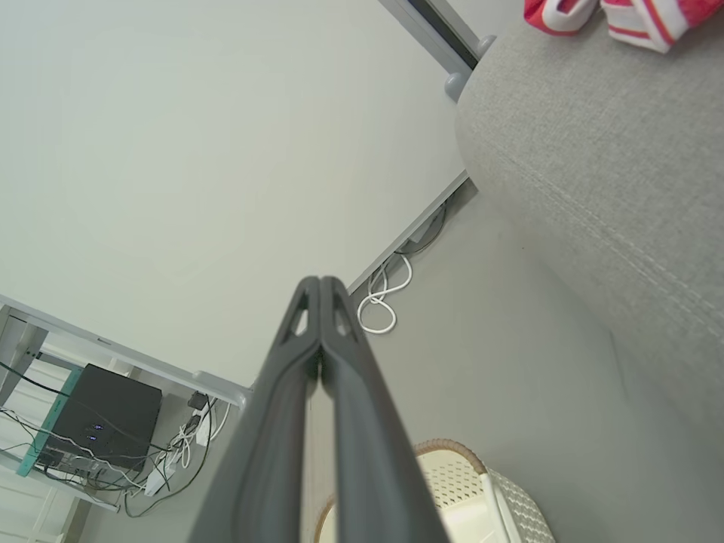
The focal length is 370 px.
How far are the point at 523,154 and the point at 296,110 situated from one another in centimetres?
49.1

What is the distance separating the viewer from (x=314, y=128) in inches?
27.02

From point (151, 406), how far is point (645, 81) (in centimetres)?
245.3

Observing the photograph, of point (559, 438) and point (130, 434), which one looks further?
point (130, 434)

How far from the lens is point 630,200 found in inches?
7.86

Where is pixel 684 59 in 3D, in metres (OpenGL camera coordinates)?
(0.165, 0.108, -0.193)

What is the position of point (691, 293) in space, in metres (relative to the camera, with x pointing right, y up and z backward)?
(0.144, -0.010, -0.169)

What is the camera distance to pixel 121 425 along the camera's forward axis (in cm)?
176.6

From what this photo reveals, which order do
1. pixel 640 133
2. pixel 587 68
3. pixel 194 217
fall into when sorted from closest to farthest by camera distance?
pixel 640 133 → pixel 587 68 → pixel 194 217

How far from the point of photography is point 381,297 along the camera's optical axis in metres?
0.931

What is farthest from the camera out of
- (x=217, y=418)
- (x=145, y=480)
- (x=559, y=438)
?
(x=145, y=480)

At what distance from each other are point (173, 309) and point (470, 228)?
28.36 inches

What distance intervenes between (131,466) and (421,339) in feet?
5.564

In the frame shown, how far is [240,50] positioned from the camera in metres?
0.588

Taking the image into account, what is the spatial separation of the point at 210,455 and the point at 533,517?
1126 millimetres

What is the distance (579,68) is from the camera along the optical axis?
0.255 meters

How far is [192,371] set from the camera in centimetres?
99.9

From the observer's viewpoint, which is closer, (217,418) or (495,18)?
(495,18)

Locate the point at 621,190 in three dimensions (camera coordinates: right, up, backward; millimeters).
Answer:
(137, 43, -206)

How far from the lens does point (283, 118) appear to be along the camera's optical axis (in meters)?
0.664

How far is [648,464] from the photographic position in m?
0.419

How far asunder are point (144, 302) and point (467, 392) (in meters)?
0.739

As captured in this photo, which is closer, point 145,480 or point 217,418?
point 217,418
